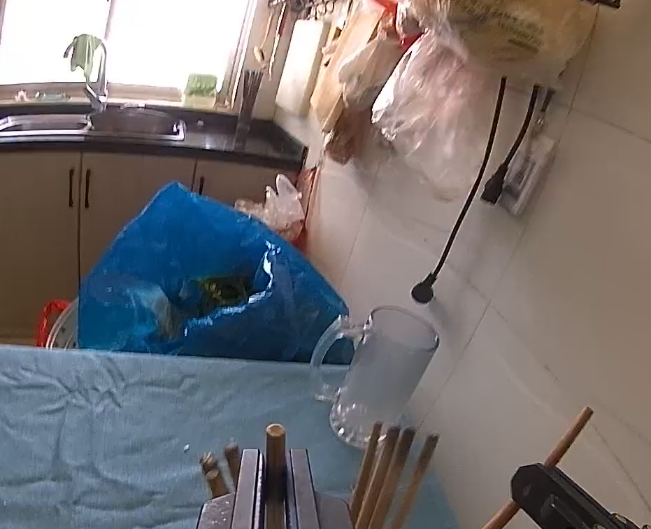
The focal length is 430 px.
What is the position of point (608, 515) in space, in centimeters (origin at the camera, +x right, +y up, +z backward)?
(11.9, -9.1, -12.4)

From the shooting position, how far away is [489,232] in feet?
1.967

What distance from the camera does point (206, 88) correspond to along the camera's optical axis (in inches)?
68.60

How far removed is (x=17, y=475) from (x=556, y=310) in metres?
0.615

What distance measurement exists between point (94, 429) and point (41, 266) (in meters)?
1.175

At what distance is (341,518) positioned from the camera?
0.083 m

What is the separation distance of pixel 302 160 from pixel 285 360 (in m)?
0.900

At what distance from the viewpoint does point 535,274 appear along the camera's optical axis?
0.510 m

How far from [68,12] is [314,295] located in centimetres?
173.4

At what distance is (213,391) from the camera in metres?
0.479

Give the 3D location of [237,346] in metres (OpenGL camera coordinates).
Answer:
(-0.124, -0.114, -0.589)

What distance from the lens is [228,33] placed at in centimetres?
168.0

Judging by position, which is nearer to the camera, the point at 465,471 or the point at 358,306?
the point at 465,471

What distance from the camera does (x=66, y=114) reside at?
1.472m

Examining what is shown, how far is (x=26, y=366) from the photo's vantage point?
1.341 ft

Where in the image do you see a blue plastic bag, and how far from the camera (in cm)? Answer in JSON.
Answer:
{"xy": [203, 273], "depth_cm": 77.8}

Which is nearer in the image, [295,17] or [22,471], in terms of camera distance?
[22,471]

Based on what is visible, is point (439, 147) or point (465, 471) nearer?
point (465, 471)

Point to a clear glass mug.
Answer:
(381, 376)
